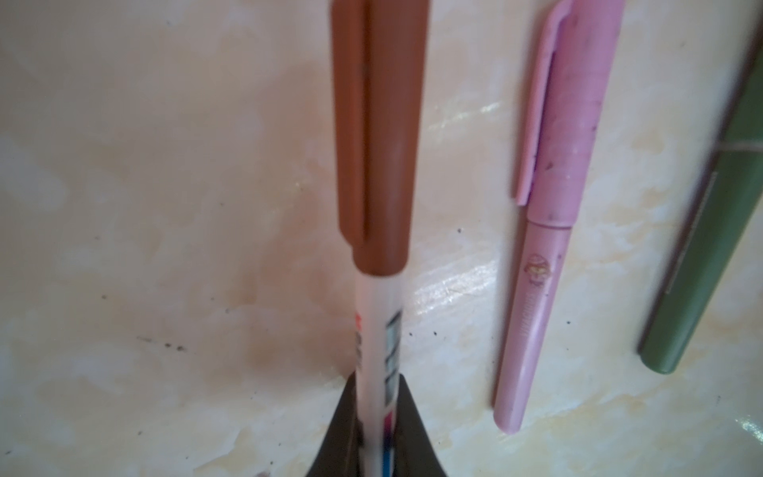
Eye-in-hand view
- How far must I push the gripper forward so the fingertips line up with the pink pen? Give it in cm. Number only.
= 1.8
- Give me the side offset to the pink pen, measured from the fingertips. Give it in cm. Number only. Count left as positive.
= -5.2
